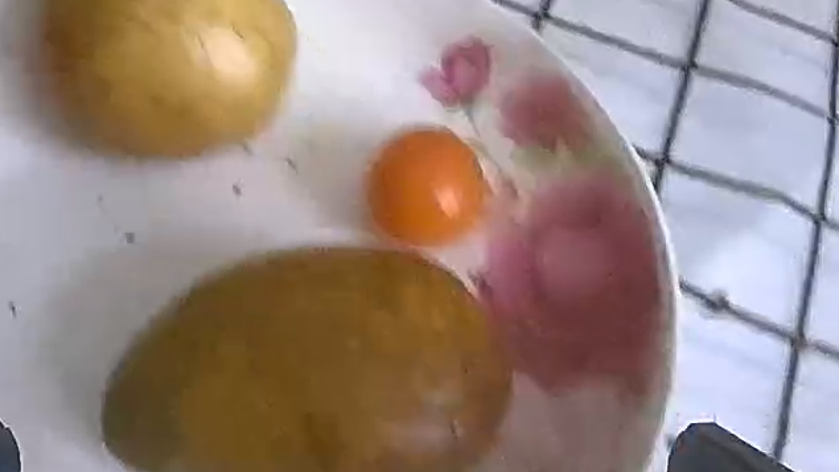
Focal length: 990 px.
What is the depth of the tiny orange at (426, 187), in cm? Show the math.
Real size ≈ 2.7 cm
Opposite edges: (366, 187), (488, 187)
Size in pixels = 488 - 366 = 122 px
Depth = focal length × real size / size in pixels = 990 × 2.7 / 122 = 21.9 cm
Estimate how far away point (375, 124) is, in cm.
24.5
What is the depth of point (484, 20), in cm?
24.0
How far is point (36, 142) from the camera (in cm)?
23.7
